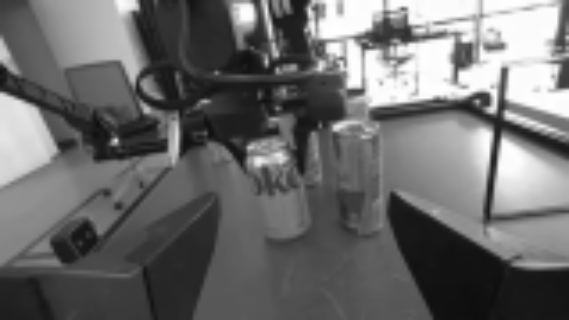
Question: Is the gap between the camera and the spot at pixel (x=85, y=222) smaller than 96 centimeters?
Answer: Yes

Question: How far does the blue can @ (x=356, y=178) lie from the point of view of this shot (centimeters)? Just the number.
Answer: 33.1

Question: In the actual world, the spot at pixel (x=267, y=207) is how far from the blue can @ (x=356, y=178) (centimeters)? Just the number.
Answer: 11.2

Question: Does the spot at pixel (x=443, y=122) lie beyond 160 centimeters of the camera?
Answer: No

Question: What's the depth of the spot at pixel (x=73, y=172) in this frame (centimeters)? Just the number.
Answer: 323.2

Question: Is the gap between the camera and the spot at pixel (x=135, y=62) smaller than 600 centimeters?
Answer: Yes

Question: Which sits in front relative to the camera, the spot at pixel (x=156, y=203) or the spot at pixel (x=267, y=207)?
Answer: spot at pixel (x=267, y=207)

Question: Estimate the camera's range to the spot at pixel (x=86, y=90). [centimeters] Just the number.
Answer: 233.1

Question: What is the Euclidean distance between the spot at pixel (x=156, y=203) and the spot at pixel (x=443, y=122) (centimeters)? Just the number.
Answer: 66.9

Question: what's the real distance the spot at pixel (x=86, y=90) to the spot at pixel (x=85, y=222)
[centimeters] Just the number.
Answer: 242.1

